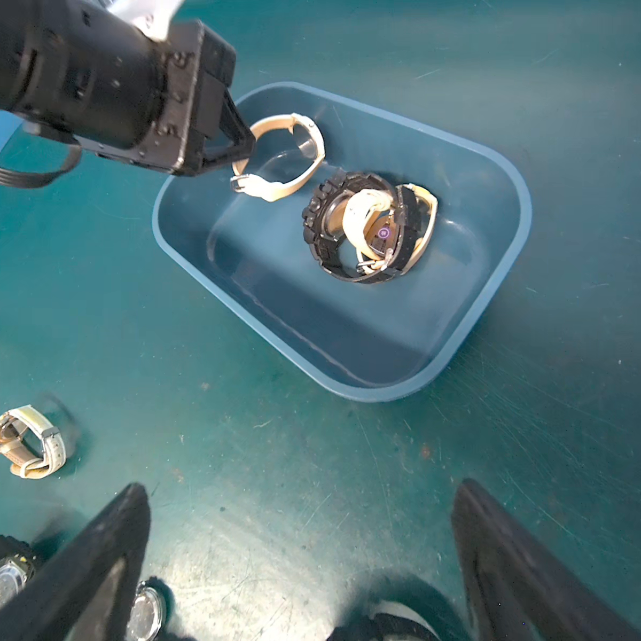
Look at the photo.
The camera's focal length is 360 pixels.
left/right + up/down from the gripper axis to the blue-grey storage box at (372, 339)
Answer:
right by 54 mm; down by 47 mm
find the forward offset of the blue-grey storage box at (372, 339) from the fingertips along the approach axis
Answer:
164 mm
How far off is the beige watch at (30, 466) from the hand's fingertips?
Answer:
301 mm
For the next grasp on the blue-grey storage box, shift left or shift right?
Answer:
right
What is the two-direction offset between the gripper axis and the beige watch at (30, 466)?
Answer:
left by 218 mm; down by 150 mm
